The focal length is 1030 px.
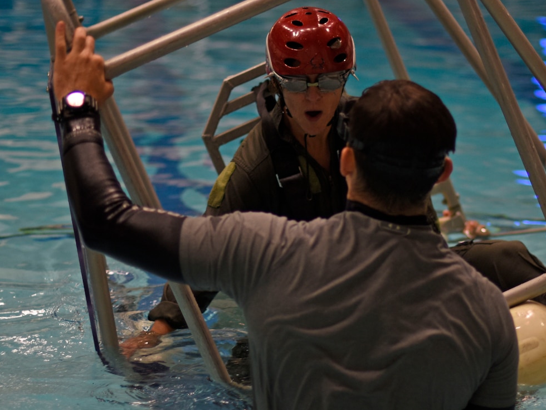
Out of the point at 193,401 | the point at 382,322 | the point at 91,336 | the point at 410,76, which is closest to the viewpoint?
the point at 382,322

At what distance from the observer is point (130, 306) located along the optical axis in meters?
4.23

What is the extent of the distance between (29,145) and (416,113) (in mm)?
4946

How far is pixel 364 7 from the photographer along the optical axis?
1210 centimetres

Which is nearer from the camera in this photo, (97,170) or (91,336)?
(97,170)

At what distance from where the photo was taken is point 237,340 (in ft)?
12.5

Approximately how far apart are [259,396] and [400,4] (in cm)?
1024

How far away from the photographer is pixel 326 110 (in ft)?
10.5

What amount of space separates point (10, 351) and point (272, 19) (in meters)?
7.55

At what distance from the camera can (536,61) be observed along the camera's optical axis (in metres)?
3.21

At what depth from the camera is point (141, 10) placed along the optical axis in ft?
10.8

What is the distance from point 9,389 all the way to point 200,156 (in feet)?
10.5

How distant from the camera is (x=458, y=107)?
755 centimetres

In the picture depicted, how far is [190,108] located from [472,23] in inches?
192

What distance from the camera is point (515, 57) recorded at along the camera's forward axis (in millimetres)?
9683

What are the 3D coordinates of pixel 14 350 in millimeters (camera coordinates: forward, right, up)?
(3855, -948, -534)

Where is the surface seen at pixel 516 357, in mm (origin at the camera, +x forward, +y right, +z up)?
(2368, 562, -352)

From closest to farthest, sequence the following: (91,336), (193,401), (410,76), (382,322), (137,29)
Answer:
(382,322), (193,401), (91,336), (410,76), (137,29)

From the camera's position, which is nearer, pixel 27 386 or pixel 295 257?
pixel 295 257

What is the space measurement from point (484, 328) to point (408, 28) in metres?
8.78

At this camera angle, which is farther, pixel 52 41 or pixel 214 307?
pixel 214 307

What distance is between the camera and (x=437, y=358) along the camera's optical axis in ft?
7.34

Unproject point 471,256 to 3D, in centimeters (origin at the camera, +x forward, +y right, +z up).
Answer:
(355, 69, -18)
